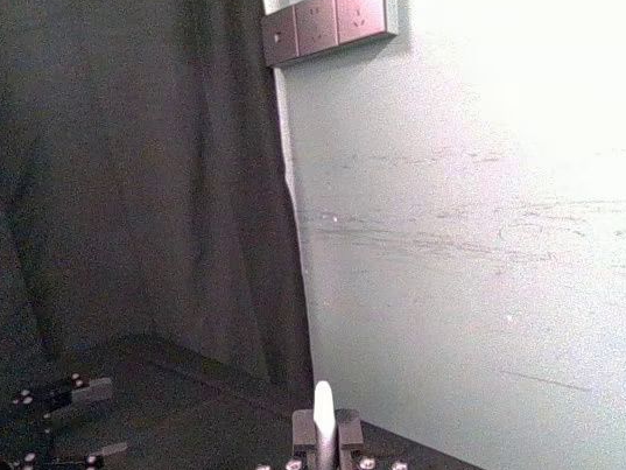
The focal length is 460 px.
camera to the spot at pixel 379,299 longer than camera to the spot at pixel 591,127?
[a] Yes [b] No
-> a
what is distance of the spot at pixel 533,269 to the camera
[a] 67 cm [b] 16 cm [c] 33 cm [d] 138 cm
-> a
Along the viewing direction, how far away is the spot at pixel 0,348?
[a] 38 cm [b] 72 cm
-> b
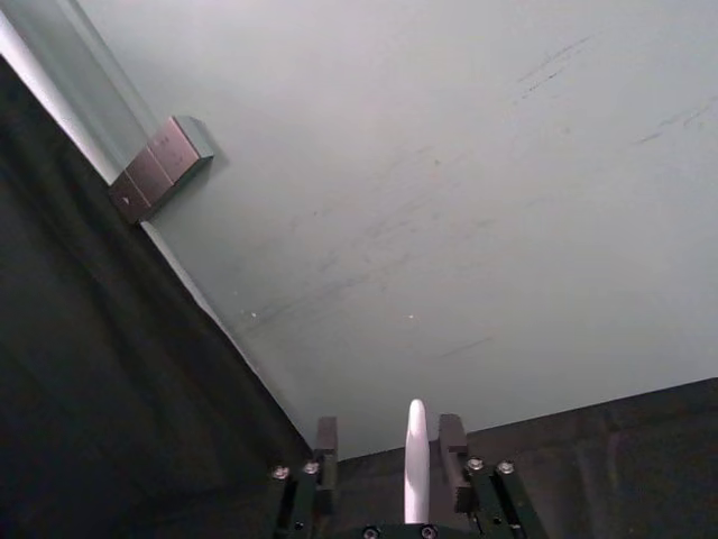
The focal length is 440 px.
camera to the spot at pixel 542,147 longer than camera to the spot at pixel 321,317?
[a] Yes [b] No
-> b
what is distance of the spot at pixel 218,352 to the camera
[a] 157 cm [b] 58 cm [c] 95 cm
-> c
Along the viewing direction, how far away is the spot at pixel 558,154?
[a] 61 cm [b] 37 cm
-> a
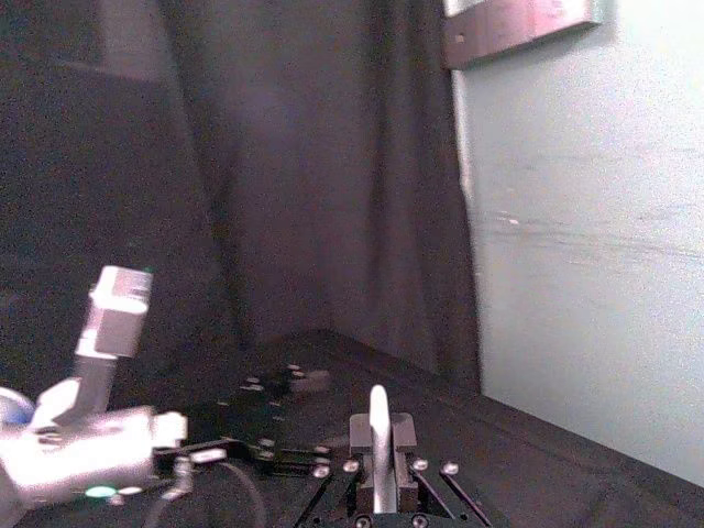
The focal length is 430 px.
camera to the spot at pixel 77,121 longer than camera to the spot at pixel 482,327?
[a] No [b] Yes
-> a
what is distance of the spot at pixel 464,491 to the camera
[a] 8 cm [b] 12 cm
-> b
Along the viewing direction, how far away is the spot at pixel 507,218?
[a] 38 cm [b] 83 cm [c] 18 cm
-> b
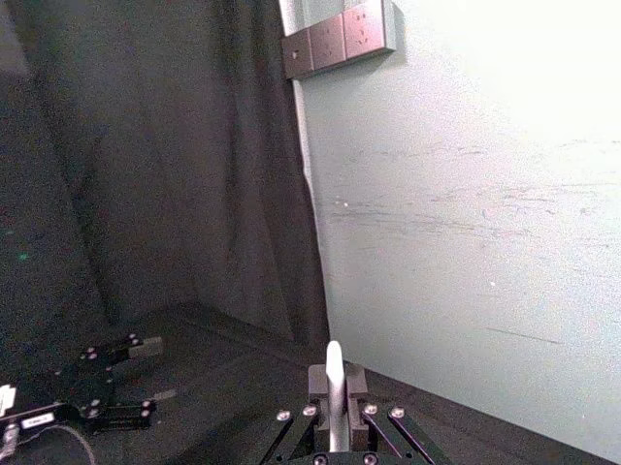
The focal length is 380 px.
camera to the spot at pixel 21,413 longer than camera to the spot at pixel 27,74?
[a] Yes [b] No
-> b
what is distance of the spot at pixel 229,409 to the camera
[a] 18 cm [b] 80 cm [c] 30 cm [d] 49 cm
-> d
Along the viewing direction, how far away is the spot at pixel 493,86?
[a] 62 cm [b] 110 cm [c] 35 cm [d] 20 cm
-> a
